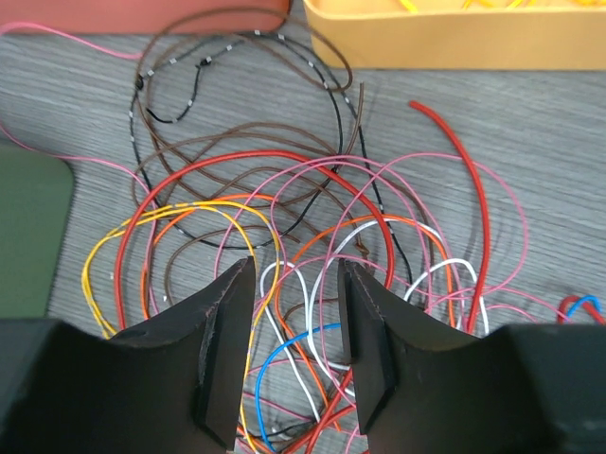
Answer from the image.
Forward distance along the gripper's pointing direction, fingertips to the orange plastic tray @ 72,16?
Around 4.7 inches to go.
Which direction, left or right, aligns the end effector with the yellow tray @ 556,33?
Right!
For the orange plastic tray @ 72,16, what's the left/right correction for the gripper?
Estimate: 4.6 inches left.
